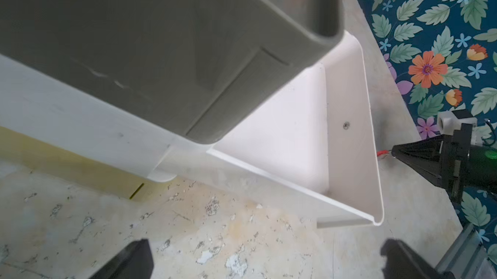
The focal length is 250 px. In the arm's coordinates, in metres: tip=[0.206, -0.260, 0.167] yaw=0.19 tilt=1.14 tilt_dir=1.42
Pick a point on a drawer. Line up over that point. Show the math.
Drawer: at (348, 119)
Going straight down, the gripper lands at: (160, 267)
Offset right in the picture ≈ 0.146 m
Offset up in the picture ≈ 0.132 m
Picture right, in the arm's axes = (cos(yaw), sin(yaw)) = (cos(0.19), sin(0.19)) = (0.982, 0.189)
Picture up, in the arm's axes = (-sin(yaw), cos(yaw)) = (-0.189, 0.982)
Move = offset right × picture right + offset up × picture up = 0.146 × (0.982, 0.189) + 0.132 × (-0.189, 0.982) = (0.118, 0.157) m
Goal = tip + move = (0.206, -0.260) + (0.118, 0.157) = (0.324, -0.103) m
Length of the move = √(0.118² + 0.157²) = 0.196 m
Lined up before the move (within 0.02 m)? 0.196 ≥ 0.02, so no
